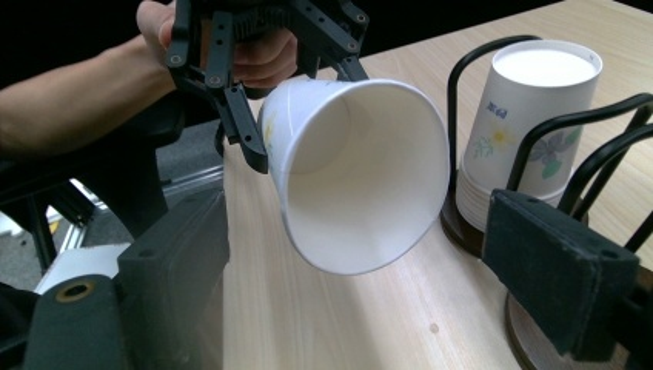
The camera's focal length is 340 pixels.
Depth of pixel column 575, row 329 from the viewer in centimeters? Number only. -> 6
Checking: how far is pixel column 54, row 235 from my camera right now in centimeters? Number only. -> 135
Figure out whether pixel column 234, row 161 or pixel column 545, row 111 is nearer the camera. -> pixel column 545, row 111
